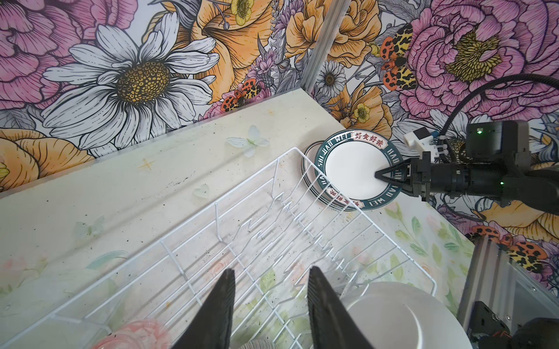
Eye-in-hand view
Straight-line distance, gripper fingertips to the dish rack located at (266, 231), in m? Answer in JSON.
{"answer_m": 0.334}
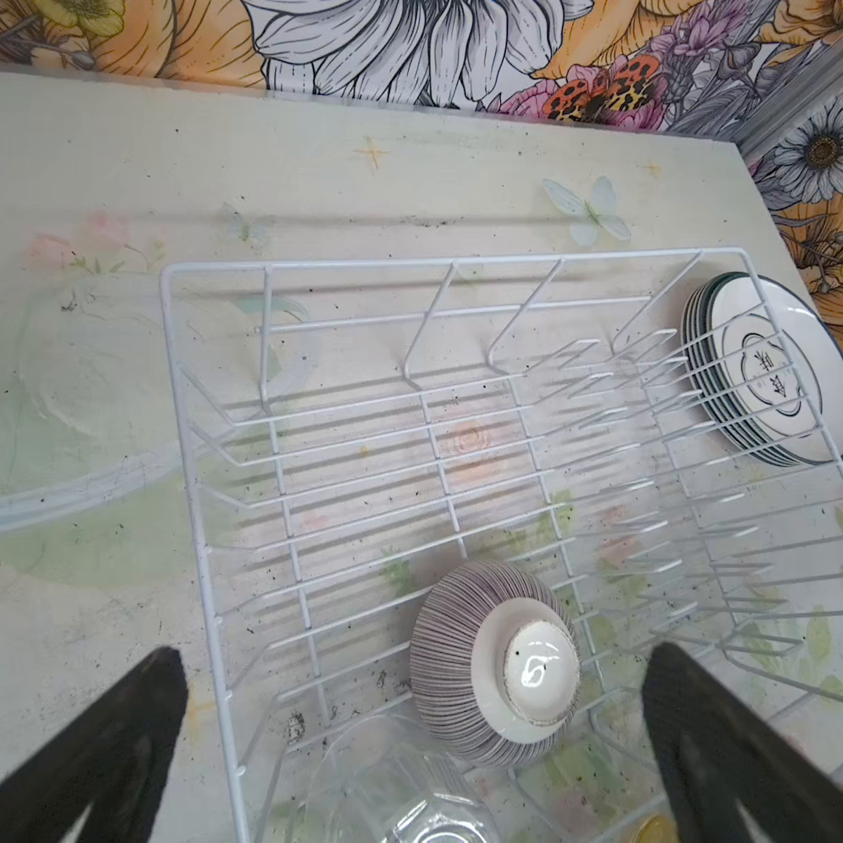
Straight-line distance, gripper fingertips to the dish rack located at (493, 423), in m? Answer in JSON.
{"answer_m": 0.312}
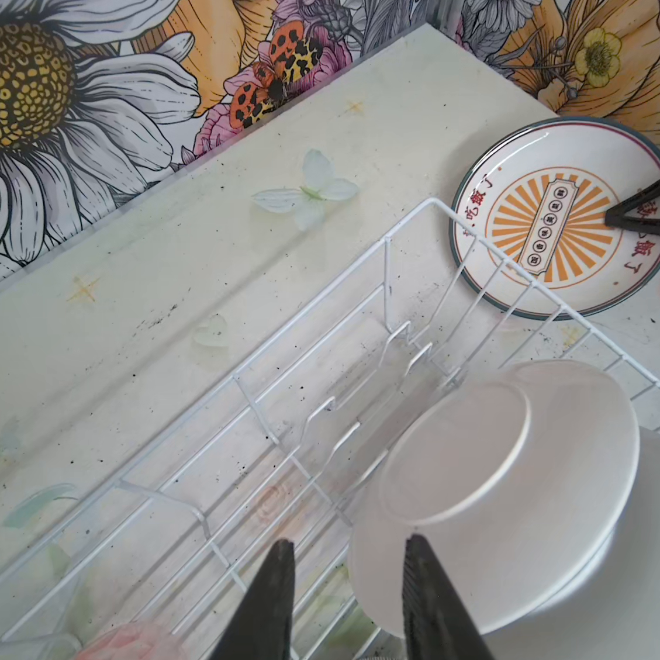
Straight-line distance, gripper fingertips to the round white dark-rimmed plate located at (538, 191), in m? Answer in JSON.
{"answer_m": 0.432}
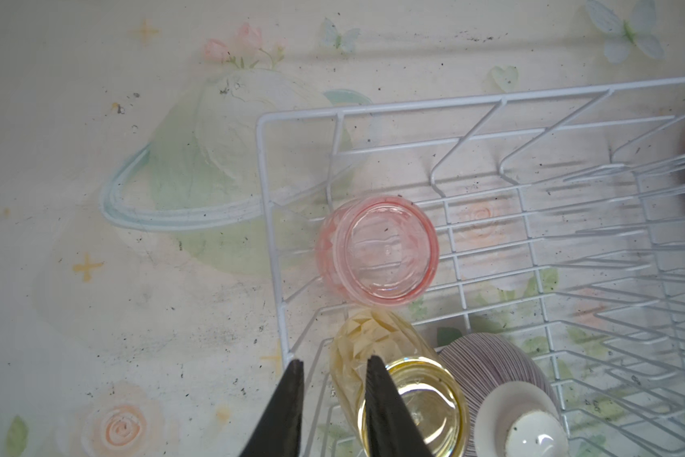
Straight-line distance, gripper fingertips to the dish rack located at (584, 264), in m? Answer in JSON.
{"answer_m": 0.342}
